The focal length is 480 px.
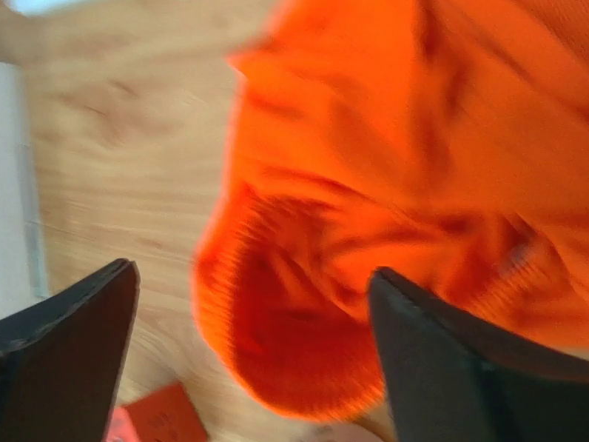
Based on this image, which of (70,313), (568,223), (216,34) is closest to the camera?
(70,313)

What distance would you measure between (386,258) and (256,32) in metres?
0.169

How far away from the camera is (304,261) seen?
10.45 inches

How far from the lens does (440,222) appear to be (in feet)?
0.762

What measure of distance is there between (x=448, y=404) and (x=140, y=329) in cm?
37.2

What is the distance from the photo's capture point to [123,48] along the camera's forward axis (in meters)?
0.373

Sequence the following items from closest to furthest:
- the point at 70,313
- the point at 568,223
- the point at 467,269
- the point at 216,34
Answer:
the point at 70,313 < the point at 568,223 < the point at 467,269 < the point at 216,34

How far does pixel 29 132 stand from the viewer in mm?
465

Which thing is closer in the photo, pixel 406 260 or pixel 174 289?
pixel 406 260

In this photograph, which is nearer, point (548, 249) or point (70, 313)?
point (70, 313)

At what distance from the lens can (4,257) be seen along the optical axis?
449mm

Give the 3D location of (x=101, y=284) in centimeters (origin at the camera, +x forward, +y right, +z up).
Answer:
(11.7, -4.9, -1.6)

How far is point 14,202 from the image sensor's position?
45.8 centimetres

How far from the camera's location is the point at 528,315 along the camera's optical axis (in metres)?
0.230

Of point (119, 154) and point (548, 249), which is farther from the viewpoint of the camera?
point (119, 154)

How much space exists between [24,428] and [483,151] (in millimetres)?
199

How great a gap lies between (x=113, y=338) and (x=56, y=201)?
38.7cm

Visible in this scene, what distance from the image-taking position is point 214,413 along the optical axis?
1.252 ft

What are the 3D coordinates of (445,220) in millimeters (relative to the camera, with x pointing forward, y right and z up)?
(231, 70, 0)

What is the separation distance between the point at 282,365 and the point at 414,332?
15.2cm

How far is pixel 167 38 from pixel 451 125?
0.747 ft

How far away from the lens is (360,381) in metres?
0.227

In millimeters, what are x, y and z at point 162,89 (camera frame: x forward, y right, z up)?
(357, -102, 101)
